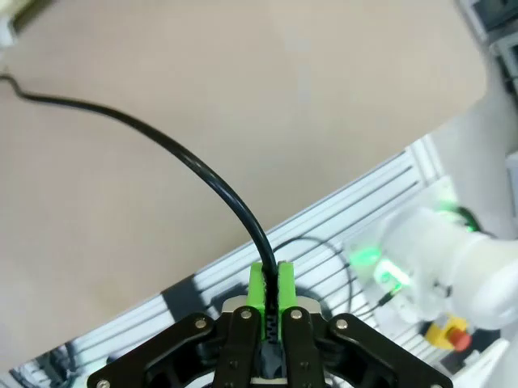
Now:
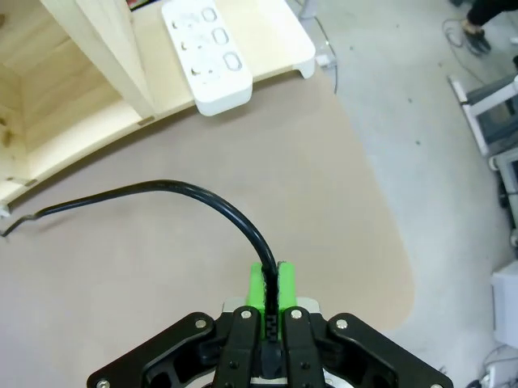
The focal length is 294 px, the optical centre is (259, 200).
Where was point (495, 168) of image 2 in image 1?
[497, 54]
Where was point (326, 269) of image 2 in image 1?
[403, 26]
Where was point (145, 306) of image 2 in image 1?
[200, 75]
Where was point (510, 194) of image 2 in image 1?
[514, 78]
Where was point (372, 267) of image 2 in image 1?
[444, 33]
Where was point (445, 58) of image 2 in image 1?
out of view
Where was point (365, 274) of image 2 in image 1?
[439, 38]
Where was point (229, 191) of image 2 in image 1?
out of view
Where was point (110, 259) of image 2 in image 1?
[150, 31]
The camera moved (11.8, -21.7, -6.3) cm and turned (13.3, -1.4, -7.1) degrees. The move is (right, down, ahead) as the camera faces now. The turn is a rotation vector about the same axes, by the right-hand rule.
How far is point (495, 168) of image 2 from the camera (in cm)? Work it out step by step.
Same point in image 1: (497, 54)
Lens distortion: too large to triangulate
Depth by eye ~ 136.9 cm
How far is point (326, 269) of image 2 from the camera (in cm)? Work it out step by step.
Same point in image 1: (403, 26)
Lens distortion: too large to triangulate
Depth by eye ~ 39.0 cm
